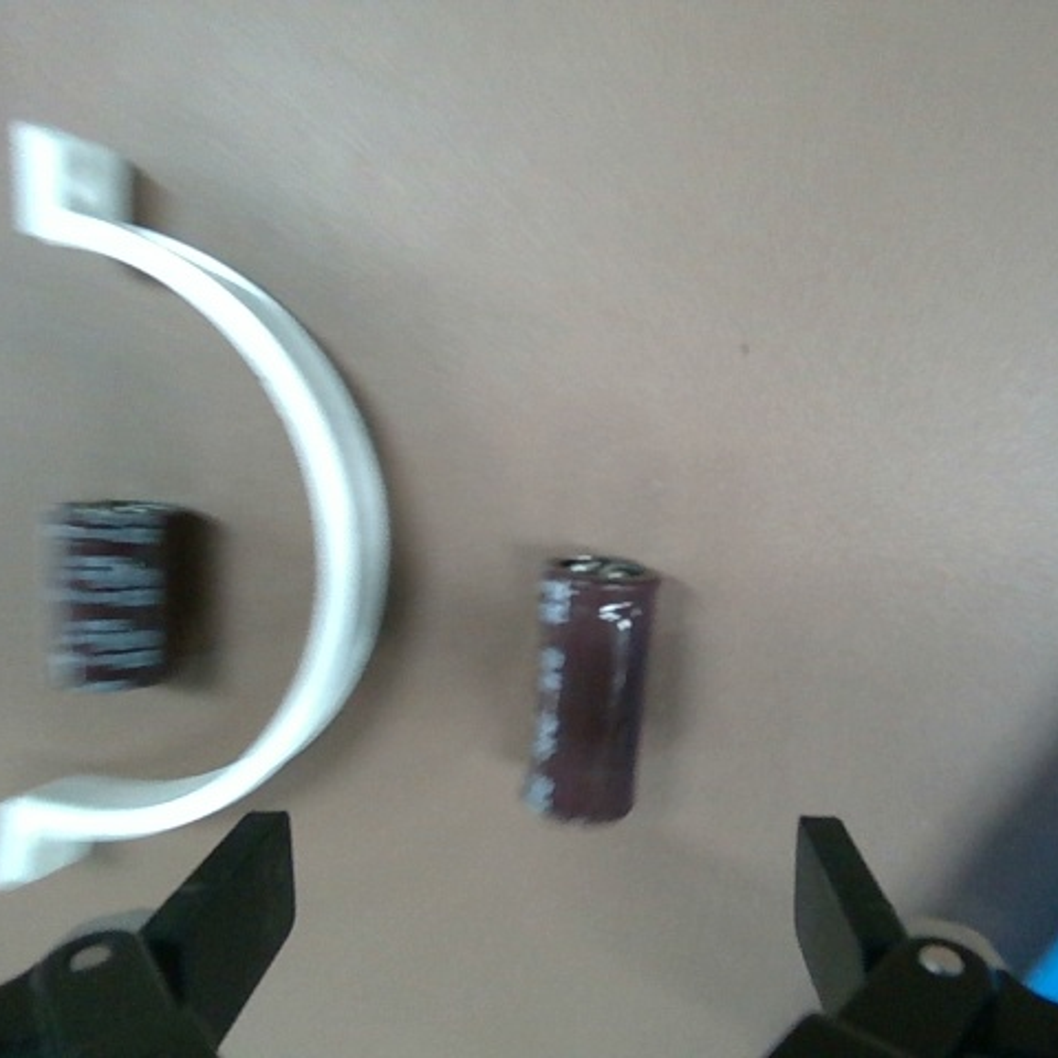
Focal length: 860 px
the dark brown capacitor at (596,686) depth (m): 0.202
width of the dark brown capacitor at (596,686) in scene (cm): 2.5
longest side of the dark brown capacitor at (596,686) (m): 0.066
